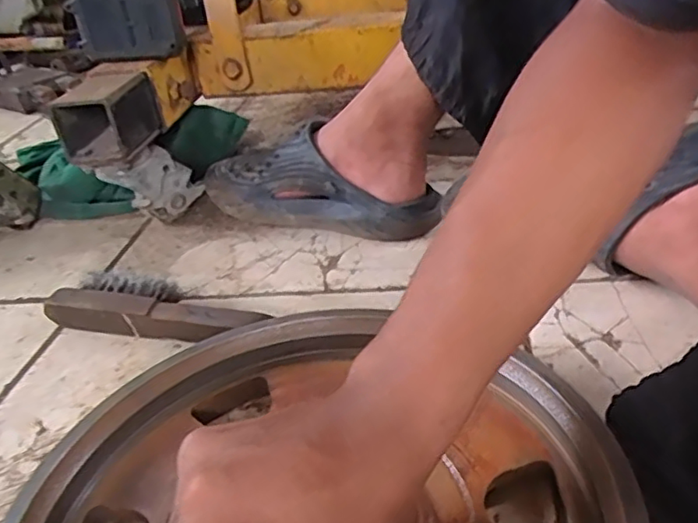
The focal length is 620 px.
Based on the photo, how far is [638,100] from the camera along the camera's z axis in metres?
0.301

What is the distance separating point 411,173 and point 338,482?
1.364ft

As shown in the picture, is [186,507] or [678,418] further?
[678,418]

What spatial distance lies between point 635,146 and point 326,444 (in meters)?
0.205

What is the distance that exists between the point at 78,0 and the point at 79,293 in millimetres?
314

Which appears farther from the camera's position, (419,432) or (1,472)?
(1,472)

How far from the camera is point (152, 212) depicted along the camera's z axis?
696 millimetres

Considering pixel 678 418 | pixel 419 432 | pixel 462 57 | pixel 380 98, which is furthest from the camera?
pixel 380 98

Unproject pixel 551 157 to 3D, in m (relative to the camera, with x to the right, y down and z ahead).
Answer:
(0.096, -0.049, 0.294)

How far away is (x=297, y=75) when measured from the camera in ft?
2.509

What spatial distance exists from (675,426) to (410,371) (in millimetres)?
157

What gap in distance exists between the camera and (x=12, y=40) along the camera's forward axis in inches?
51.78

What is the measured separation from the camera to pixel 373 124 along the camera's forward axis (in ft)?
1.946

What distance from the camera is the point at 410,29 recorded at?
0.560m

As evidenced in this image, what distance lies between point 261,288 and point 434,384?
1.115 feet

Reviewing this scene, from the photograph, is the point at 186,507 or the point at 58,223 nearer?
the point at 186,507

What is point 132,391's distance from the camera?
0.390 metres

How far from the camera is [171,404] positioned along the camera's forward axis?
402 mm

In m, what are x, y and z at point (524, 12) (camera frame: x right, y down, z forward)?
(0.141, -0.198, 0.502)

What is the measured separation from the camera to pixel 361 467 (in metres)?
0.237

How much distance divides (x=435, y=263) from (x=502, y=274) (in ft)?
0.106

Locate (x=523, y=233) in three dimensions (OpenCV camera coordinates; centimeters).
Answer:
(8.2, -1.3, 29.0)

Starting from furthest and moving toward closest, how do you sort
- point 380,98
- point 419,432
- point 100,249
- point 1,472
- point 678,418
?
point 100,249 > point 380,98 > point 1,472 > point 678,418 > point 419,432
